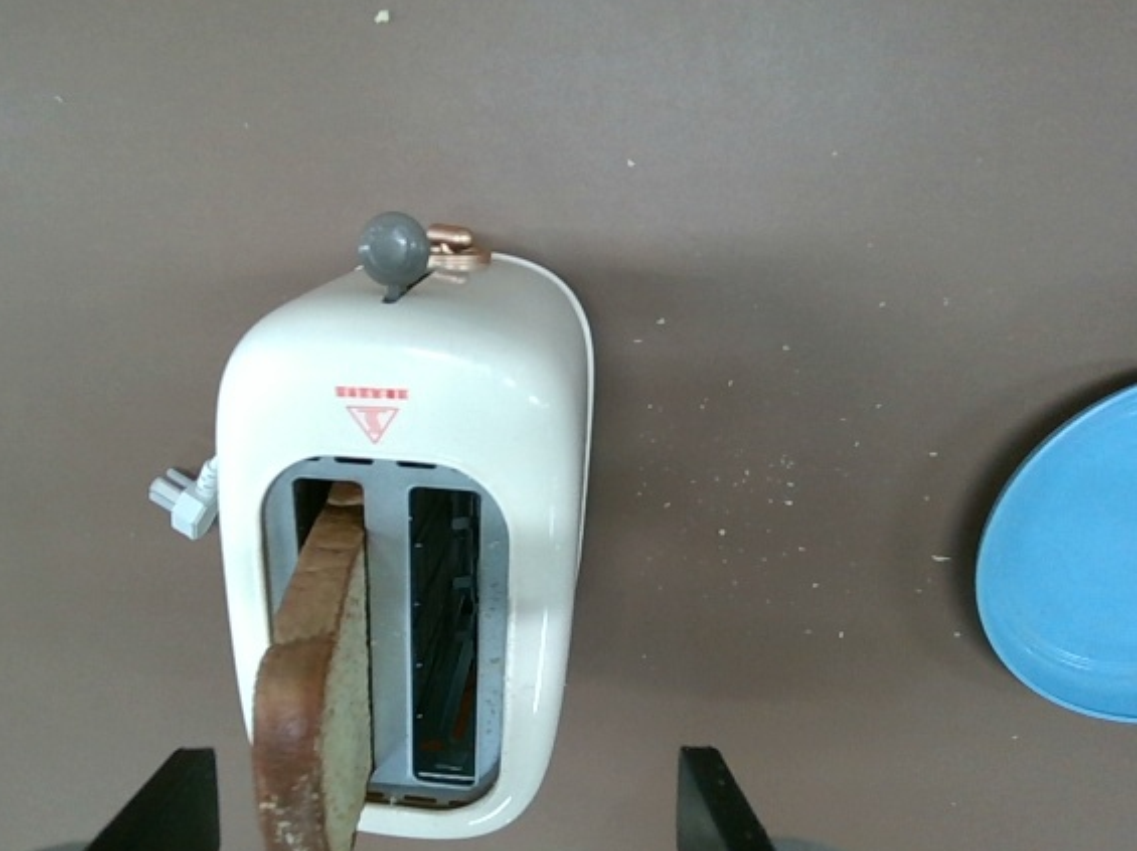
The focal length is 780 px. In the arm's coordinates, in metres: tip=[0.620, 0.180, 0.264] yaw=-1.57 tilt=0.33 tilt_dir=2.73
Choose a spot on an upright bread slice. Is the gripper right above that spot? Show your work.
Upright bread slice: pixel (316, 723)
Spot straight below the gripper: (510, 531)
Gap right in the picture ≈ -0.049 m
Gap up in the picture ≈ -0.030 m
Picture right, in the arm's axes = (cos(yaw), sin(yaw)) = (cos(-1.57), sin(-1.57)) = (0.001, -1.000)
Picture up, in the arm's axes = (-sin(yaw), cos(yaw)) = (1.000, 0.001)
Move = gap right * picture right + gap up * picture up = -0.049 * (0.001, -1.000) + (-0.030) * (1.000, 0.001) = (-0.030, 0.049) m
New position = tip + move = (0.620, 0.180) + (-0.030, 0.049) = (0.590, 0.229) m
Distance to move = sqrt((-0.030)^2 + 0.049^2) = 0.057 m
Lined up (within 0.02 m)? 0.057 >= 0.02, so no
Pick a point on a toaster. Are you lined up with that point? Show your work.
Toaster: pixel (534, 461)
Spot straight below the gripper: (510, 531)
Gap right in the picture ≈ 0.008 m
Gap up in the picture ≈ 0.025 m
Picture right, in the arm's axes = (cos(yaw), sin(yaw)) = (cos(-1.57), sin(-1.57)) = (0.001, -1.000)
Picture up, in the arm's axes = (-sin(yaw), cos(yaw)) = (1.000, 0.001)
Move = gap right * picture right + gap up * picture up = 0.008 * (0.001, -1.000) + 0.025 * (1.000, 0.001) = (0.025, -0.008) m
New position = tip + move = (0.620, 0.180) + (0.025, -0.008) = (0.645, 0.172) m
Distance to move = sqrt(0.025^2 + (-0.008)^2) = 0.026 m
Lined up (within 0.02 m)? 0.026 >= 0.02, so no
